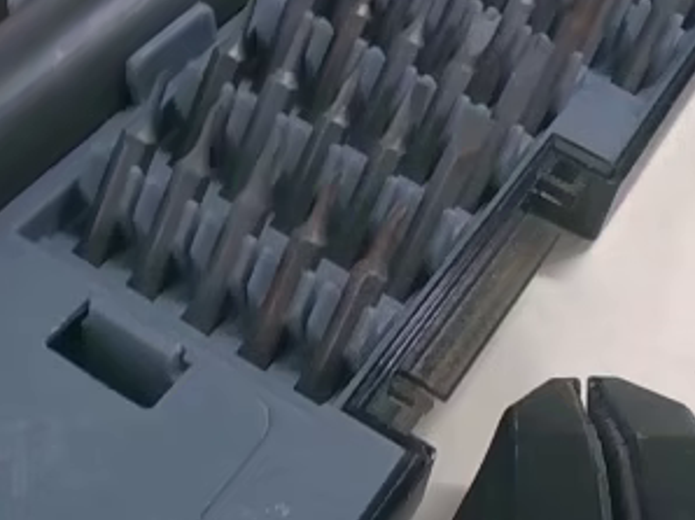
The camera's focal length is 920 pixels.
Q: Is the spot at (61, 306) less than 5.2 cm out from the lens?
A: nope
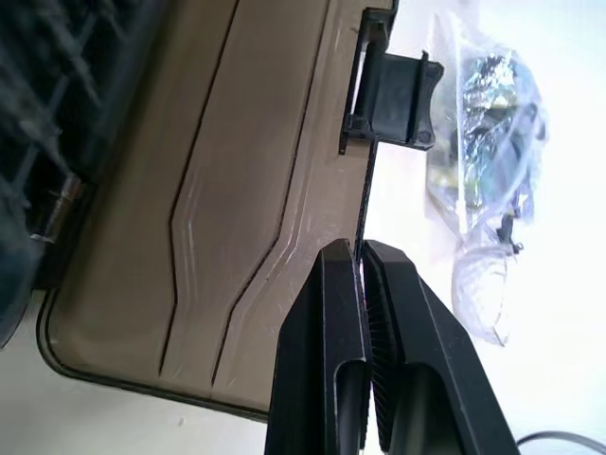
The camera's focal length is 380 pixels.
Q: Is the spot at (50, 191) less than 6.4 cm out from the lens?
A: nope
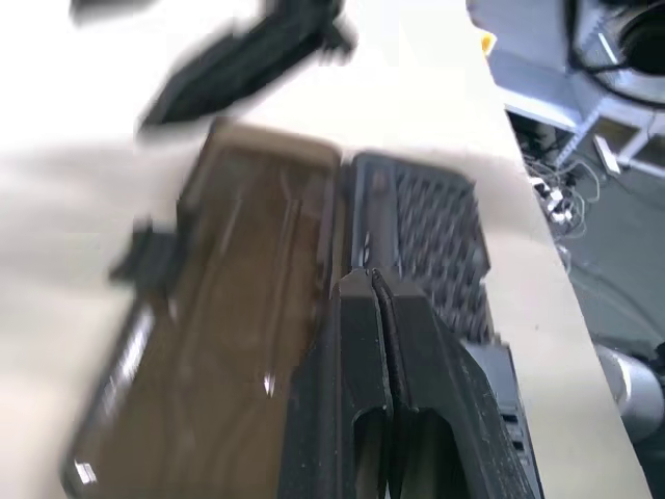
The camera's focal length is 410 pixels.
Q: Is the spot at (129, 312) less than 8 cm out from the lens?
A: nope
